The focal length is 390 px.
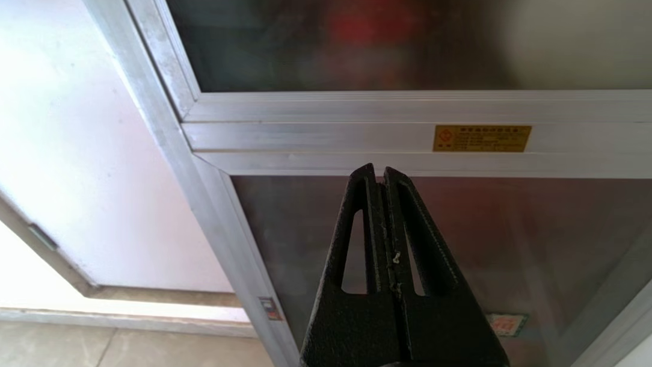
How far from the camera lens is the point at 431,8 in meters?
0.303

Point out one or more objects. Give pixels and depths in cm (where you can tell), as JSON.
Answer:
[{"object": "yellow plate", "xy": [481, 138], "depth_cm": 36.9}, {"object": "smaller dark glass panel", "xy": [501, 242]}]

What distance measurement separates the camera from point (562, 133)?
35.4 centimetres

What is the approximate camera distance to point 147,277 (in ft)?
3.774

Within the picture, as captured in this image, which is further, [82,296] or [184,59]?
[82,296]

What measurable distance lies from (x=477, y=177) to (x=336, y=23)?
218mm

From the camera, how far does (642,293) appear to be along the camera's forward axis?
0.519m

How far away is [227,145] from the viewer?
428 millimetres

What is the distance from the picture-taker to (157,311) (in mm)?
1214

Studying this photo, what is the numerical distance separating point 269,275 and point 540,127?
442 millimetres

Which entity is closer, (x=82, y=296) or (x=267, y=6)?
(x=267, y=6)

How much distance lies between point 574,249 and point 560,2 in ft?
1.062

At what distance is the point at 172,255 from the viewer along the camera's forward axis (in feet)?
3.421

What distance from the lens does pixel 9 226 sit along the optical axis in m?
0.992

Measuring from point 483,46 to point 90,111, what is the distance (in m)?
0.699

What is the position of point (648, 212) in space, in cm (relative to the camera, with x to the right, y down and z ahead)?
(36.3, 3.3, 41.5)

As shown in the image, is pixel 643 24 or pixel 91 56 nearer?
pixel 643 24

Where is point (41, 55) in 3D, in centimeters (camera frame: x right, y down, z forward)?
(-46.6, -21.0, 65.9)
